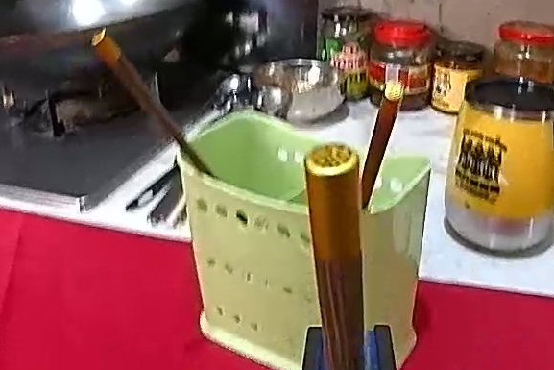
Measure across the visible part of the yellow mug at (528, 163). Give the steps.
True span ≈ 14.3 cm
Endpoints: (513, 251), (543, 83)
Span in pixels = sqrt((543 - 513)^2 + (251 - 83)^2) = 171 px
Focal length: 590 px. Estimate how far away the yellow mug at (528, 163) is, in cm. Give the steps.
Depth = focal length * true span / span in pixels = 590 * 14.3 / 171 = 49.3 cm
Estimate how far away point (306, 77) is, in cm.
75.5
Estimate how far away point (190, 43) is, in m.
0.885
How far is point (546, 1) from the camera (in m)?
0.735
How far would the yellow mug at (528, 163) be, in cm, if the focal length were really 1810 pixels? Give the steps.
Depth = focal length * true span / span in pixels = 1810 * 14.3 / 171 = 151.4 cm
